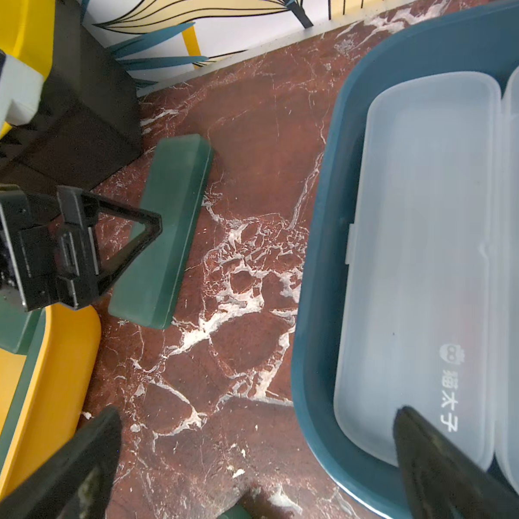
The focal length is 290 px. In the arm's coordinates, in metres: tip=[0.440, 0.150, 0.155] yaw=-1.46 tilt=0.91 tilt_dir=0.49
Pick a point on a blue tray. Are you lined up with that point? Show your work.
Blue tray: pixel (485, 38)
Going straight down, the gripper lands at: (312, 404)
Error right in the image ≈ 0.114 m
Error up in the image ≈ 0.185 m
Image right, in the arm's axes = (cos(yaw), sin(yaw)) = (cos(-1.46), sin(-1.46)) = (0.111, -0.994)
Image up, in the arm's axes = (-sin(yaw), cos(yaw)) = (0.994, 0.111)
Move = error right × image right + error up × image up = 0.114 × (0.111, -0.994) + 0.185 × (0.994, 0.111) = (0.197, -0.093) m
Target = tip + move = (0.440, 0.150) + (0.197, -0.093) = (0.637, 0.057) m
Length of the move = √(0.197² + (-0.093)²) = 0.218 m
Lined up (within 0.02 m)? 0.218 ≥ 0.02, so no
